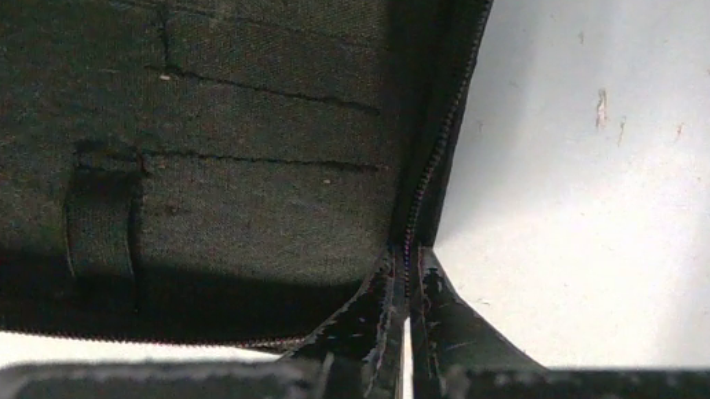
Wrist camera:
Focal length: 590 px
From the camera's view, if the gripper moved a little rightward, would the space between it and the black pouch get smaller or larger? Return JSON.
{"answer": "larger"}

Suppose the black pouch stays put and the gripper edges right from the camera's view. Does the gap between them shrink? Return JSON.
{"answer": "no"}

